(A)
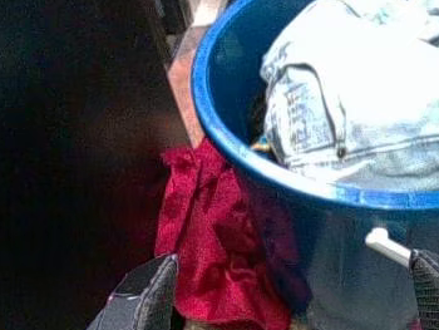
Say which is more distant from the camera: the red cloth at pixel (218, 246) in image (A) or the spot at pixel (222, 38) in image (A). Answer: The red cloth at pixel (218, 246) in image (A).
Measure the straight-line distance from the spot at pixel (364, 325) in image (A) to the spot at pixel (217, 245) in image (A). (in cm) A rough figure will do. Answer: 17 centimeters.
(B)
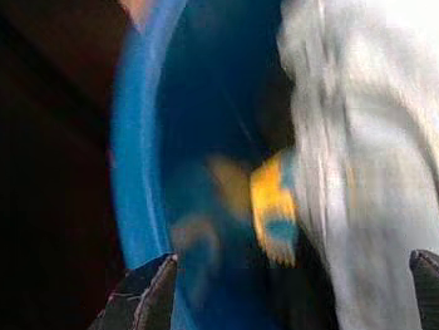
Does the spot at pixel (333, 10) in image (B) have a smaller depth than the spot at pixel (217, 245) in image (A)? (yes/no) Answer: Yes.
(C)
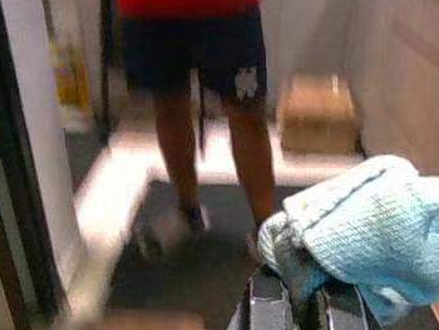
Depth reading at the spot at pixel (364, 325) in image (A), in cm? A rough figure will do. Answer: 48 centimeters.
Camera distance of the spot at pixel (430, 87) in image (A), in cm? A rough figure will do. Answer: 33 centimeters.
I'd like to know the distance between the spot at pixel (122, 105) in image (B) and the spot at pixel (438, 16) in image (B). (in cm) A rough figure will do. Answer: 10 centimeters.
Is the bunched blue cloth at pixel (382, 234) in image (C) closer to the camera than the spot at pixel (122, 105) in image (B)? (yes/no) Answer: Yes.
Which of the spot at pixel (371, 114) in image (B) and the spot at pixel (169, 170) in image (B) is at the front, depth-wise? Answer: The spot at pixel (371, 114) in image (B).
